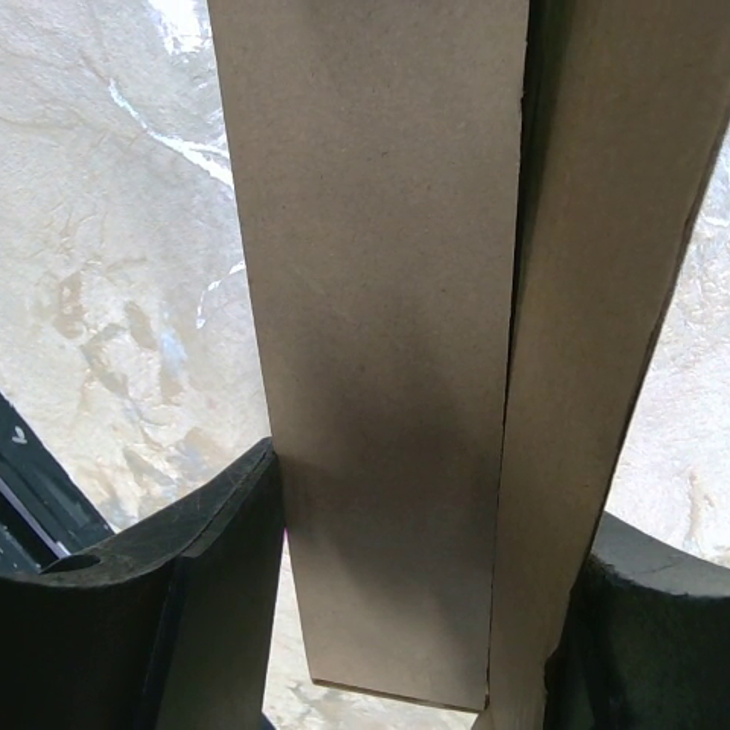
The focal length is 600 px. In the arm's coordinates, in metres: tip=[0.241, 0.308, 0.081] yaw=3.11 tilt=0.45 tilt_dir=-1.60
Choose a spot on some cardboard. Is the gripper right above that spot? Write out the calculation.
Cardboard: at (373, 113)
Where the gripper would land: (388, 446)
Gap right in the picture ≈ -0.001 m
Gap up in the picture ≈ 0.077 m
Picture right, in the arm's axes = (cos(yaw), sin(yaw)) = (cos(3.11), sin(3.11)) = (-1.000, 0.032)
Picture up, in the arm's axes = (-sin(yaw), cos(yaw)) = (-0.032, -1.000)
Move = gap right × picture right + gap up × picture up = -0.001 × (-1.000, 0.032) + 0.077 × (-0.032, -1.000) = (-0.001, -0.077) m
Goal = tip + move = (0.241, 0.308) + (-0.001, -0.077) = (0.240, 0.231) m
Distance to move = √((-0.001)² + (-0.077)²) = 0.077 m
Lined up (within 0.02 m)? 0.077 ≥ 0.02, so no
